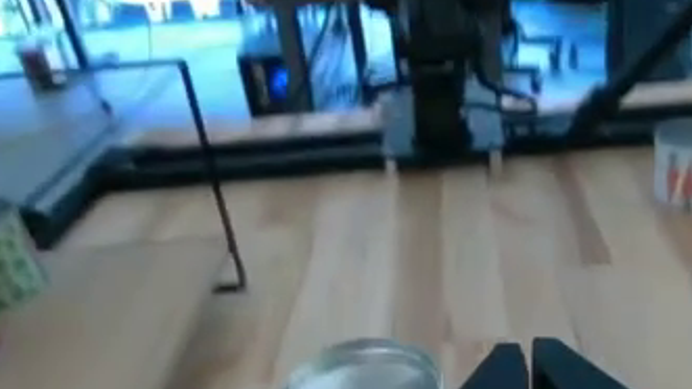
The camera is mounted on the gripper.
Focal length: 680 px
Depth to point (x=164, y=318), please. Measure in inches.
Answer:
17.2in
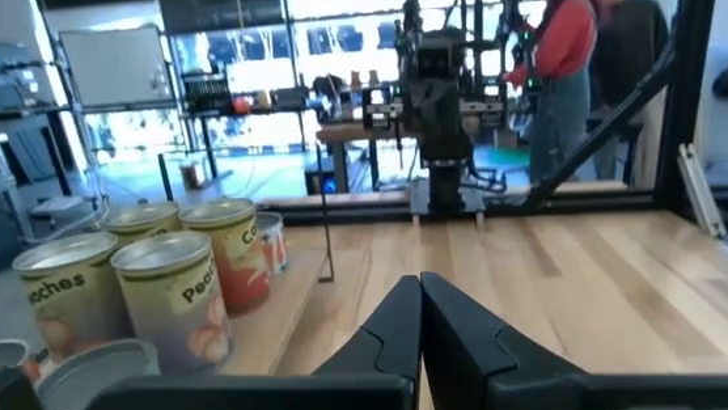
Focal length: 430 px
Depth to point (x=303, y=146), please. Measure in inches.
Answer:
139.2in
